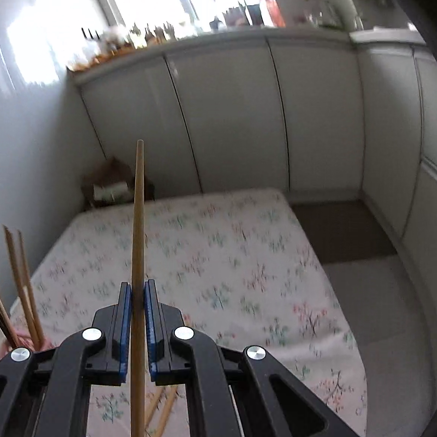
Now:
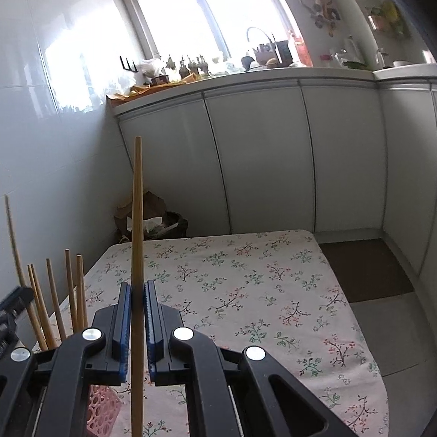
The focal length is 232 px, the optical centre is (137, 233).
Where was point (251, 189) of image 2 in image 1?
[220, 150]
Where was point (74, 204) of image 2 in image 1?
[38, 179]
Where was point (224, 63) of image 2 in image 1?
[191, 26]
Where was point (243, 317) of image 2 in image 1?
[204, 282]
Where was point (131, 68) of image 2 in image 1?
[93, 38]
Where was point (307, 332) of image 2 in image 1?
[273, 297]
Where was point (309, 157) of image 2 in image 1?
[280, 116]
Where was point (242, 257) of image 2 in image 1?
[206, 219]
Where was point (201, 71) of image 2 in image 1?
[167, 36]
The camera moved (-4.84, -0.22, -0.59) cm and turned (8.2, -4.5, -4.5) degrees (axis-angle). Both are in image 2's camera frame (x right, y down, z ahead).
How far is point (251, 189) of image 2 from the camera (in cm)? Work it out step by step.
Match in image 1: (220, 150)
Lens distortion: too large to triangulate
Estimated depth ~ 85.3 cm
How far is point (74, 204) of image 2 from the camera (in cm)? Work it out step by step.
Match in image 1: (38, 179)
Lens distortion: too large to triangulate
Estimated depth ~ 72.7 cm
